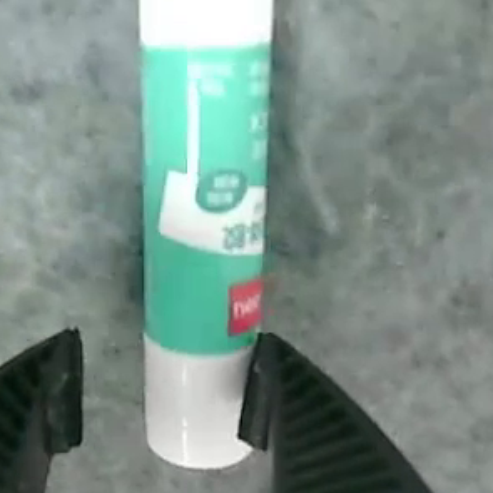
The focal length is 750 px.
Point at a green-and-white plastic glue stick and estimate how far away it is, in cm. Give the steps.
Position in the image: (209, 172)
Edge pixels: (142, 213), (264, 213)
Size in pixels = 264 - 142 = 122 px
True size ≈ 2.1 cm
Depth = focal length × true size / size in pixels = 750 × 2.1 / 122 = 12.9 cm
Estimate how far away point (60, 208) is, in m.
0.135
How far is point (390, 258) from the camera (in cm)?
14.2
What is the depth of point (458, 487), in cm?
15.8
